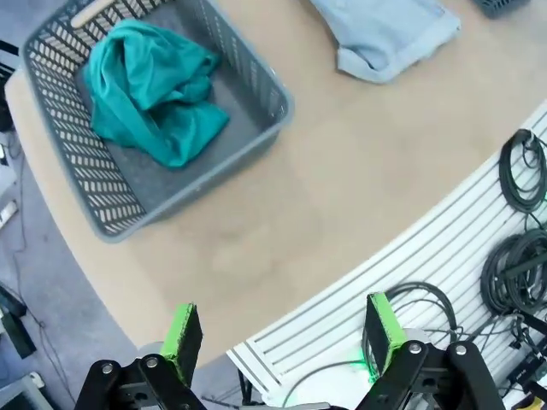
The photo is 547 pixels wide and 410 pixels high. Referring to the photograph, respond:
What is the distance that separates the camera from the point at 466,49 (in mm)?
382

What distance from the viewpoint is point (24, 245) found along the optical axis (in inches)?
50.02

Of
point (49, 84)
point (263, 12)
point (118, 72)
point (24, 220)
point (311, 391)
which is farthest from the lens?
point (24, 220)

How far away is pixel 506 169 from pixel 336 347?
50.6 cm

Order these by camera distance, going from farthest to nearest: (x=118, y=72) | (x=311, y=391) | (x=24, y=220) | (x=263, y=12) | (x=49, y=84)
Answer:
(x=24, y=220)
(x=311, y=391)
(x=263, y=12)
(x=49, y=84)
(x=118, y=72)

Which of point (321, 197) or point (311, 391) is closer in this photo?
point (321, 197)

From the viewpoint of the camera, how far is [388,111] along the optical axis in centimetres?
38.5

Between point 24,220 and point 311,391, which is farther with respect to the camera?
point 24,220

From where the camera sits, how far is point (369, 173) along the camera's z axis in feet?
1.268

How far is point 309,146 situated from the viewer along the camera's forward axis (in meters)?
0.386

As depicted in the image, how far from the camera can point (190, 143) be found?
0.347 metres

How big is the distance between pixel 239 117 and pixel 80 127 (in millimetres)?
209

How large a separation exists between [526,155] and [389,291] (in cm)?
44.8

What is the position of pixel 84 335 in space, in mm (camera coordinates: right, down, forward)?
(-966, 664, 1284)

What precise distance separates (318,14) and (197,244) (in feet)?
1.190

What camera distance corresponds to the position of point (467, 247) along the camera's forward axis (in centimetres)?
53.4

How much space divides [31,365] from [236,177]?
6.465ft

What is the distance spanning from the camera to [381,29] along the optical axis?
345 mm

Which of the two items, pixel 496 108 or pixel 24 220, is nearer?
pixel 496 108

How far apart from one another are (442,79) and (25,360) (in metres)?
2.296

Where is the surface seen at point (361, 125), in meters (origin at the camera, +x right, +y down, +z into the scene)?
(0.118, -0.106, 0.385)

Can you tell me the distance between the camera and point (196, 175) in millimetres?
383

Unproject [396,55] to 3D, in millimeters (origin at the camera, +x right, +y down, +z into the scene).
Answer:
(163, -198, 352)
